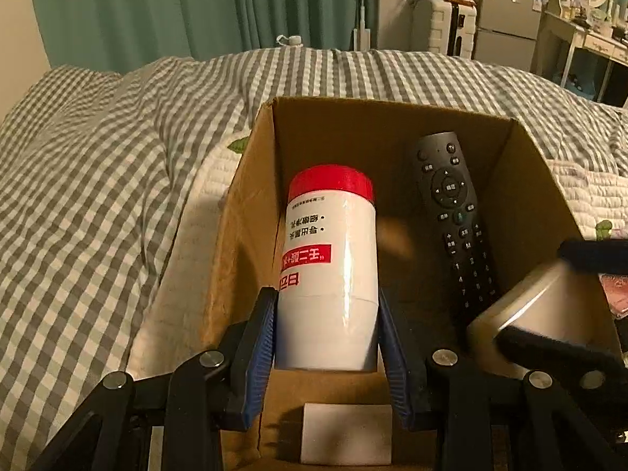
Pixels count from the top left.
I need the width of the white bottle seen at x=327, y=278. [inches] Use a full sentence.
A grasp on the white bottle seen at x=327, y=278 requires a jaw opening of about 1.3 inches.
